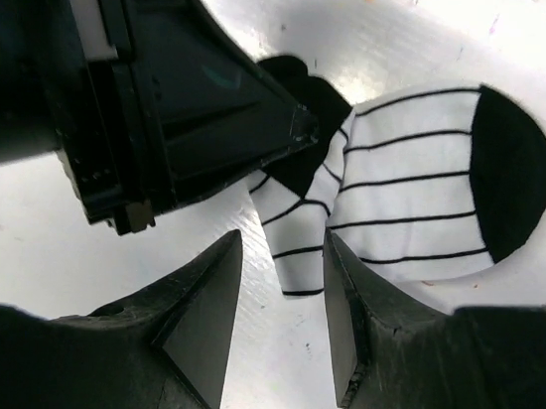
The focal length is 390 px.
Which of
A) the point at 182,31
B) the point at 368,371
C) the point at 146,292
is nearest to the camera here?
the point at 368,371

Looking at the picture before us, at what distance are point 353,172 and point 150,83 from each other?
0.106 metres

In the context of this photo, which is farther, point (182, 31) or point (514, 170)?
point (514, 170)

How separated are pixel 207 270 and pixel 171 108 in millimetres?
56

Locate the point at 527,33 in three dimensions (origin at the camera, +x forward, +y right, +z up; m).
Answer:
(0.158, 0.109, 0.074)

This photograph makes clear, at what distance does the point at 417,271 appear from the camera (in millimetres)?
176

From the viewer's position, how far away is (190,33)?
0.402 ft

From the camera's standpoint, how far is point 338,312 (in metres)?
0.096

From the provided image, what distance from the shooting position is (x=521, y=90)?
0.160 m

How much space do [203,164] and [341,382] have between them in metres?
0.085

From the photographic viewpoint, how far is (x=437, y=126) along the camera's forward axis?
17.2 centimetres

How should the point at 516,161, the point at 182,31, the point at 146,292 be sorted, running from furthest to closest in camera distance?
the point at 516,161
the point at 182,31
the point at 146,292

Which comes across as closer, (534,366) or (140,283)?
(534,366)

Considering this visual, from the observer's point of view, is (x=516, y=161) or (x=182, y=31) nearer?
(x=182, y=31)

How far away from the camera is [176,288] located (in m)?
0.093

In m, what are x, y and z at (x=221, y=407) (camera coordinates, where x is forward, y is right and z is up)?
(0.212, -0.027, -0.108)

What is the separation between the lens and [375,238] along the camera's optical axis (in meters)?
0.182

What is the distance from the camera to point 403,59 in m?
0.176

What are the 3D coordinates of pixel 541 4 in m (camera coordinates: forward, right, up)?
(0.156, 0.114, 0.085)

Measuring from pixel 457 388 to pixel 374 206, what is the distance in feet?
0.503

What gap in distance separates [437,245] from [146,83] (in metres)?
0.137

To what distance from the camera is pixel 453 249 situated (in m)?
0.171

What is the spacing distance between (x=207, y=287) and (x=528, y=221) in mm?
133
